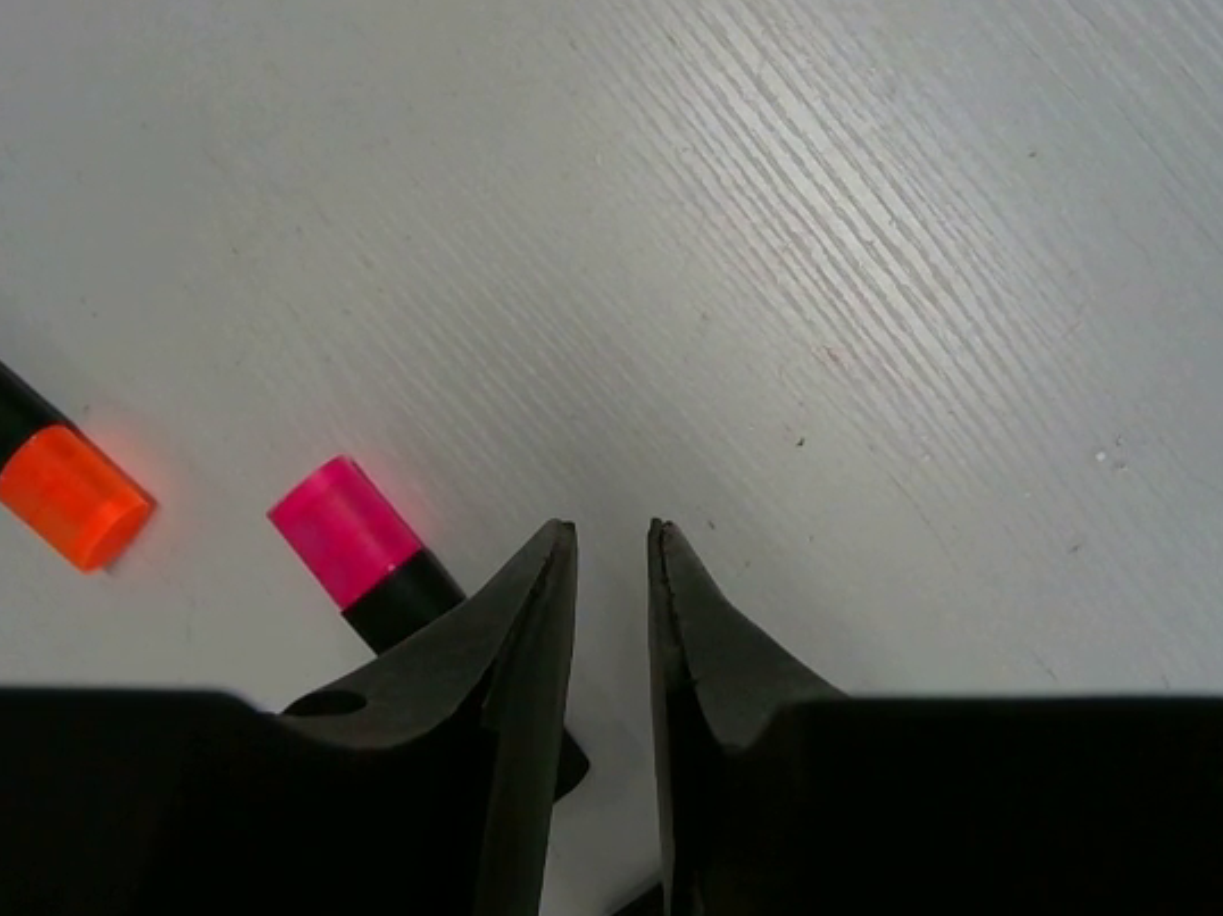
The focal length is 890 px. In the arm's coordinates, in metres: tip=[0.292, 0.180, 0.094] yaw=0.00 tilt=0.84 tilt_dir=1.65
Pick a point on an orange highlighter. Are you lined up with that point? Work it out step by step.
Orange highlighter: at (7, 439)
Spot straight below the gripper: (654, 492)
Gap right in the image ~ -0.170 m
Gap up in the image ~ 0.013 m
Image right, in the arm's axes = (cos(yaw), sin(yaw)) = (cos(0.00), sin(0.00)) = (1.000, 0.000)
Image up, in the arm's axes = (-sin(yaw), cos(yaw)) = (0.000, 1.000)
Move = gap right * image right + gap up * image up = -0.170 * (1.000, 0.000) + 0.013 * (0.000, 1.000) = (-0.170, 0.013) m
New position = tip + move = (0.292, 0.180) + (-0.170, 0.013) = (0.122, 0.193) m
Length of the move = sqrt((-0.170)**2 + 0.013**2) = 0.170 m
Lined up (within 0.02 m)? 0.170 >= 0.02, so no
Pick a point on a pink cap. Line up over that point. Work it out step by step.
Pink cap: at (337, 521)
Spot straight below the gripper: (654, 492)
Gap right in the image ~ -0.079 m
Gap up in the image ~ -0.007 m
Image right, in the arm's axes = (cos(yaw), sin(yaw)) = (cos(0.00), sin(0.00)) = (1.000, 0.000)
Image up, in the arm's axes = (-sin(yaw), cos(yaw)) = (0.000, 1.000)
Move = gap right * image right + gap up * image up = -0.079 * (1.000, 0.000) + (-0.007) * (0.000, 1.000) = (-0.079, -0.007) m
New position = tip + move = (0.292, 0.180) + (-0.079, -0.007) = (0.213, 0.173) m
Length of the move = sqrt((-0.079)**2 + (-0.007)**2) = 0.079 m
Lined up before moving (within 0.02 m)? 0.079 >= 0.02, so no
